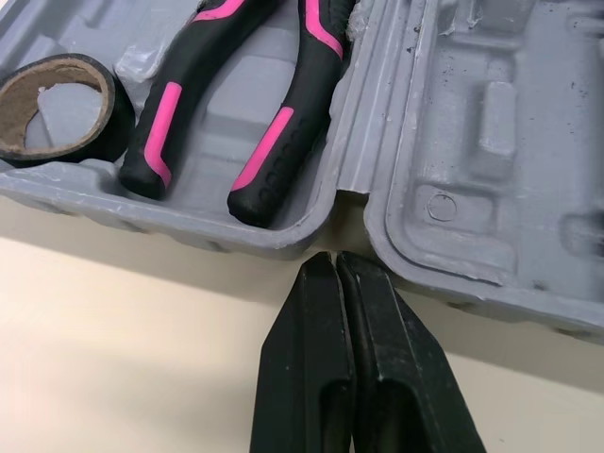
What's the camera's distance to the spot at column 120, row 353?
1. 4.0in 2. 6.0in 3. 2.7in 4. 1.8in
1.
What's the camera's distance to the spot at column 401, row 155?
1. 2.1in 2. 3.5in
2.
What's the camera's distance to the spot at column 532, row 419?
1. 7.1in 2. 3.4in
2.
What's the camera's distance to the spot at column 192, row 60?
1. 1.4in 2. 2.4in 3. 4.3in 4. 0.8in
3.
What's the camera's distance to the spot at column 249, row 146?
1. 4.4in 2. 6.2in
1.
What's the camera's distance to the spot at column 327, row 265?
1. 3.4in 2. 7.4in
1.
